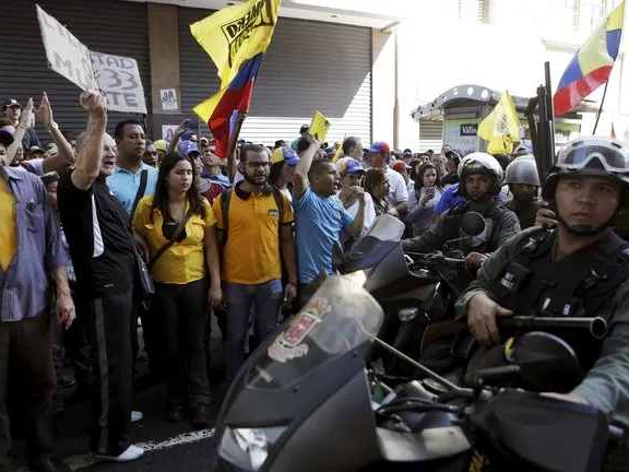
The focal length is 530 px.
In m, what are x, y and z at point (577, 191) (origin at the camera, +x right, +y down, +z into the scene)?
(1.10, -0.19, 2.21)

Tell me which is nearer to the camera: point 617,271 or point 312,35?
point 617,271

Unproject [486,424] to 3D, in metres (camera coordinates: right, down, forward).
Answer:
(0.45, 0.49, 1.38)

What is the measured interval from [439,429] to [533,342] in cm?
42

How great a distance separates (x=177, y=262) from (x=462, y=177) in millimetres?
2366

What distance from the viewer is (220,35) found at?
206 inches

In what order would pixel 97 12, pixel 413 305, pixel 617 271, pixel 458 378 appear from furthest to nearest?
pixel 97 12
pixel 413 305
pixel 458 378
pixel 617 271

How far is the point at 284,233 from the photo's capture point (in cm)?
454

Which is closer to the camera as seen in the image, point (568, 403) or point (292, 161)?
point (568, 403)

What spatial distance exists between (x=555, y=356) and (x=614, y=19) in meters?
6.17

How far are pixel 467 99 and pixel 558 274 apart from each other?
13384mm

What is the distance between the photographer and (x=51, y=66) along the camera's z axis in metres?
3.68

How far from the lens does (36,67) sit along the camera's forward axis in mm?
13434

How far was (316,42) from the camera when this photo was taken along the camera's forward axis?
55.5ft

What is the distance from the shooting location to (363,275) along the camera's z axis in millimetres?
2869

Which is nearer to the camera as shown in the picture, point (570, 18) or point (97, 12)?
point (97, 12)

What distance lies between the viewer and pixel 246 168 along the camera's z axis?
14.0 ft

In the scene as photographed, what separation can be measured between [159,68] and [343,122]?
19.9 feet

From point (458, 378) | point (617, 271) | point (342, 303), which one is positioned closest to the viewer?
point (342, 303)

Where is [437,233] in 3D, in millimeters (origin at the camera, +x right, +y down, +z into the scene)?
(995, -22, 4278)

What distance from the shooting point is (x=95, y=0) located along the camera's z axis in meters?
13.8

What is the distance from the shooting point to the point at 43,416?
11.1ft

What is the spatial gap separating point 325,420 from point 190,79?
15.1m
